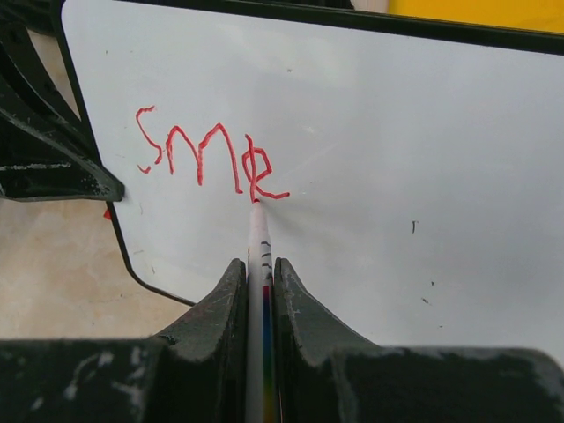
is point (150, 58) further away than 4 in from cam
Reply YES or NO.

YES

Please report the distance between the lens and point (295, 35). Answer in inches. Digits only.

5.8

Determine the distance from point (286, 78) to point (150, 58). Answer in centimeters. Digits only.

6.9

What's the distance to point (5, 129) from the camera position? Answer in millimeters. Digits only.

228

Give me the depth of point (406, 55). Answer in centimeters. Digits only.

13.8

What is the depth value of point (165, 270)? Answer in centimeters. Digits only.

27.6

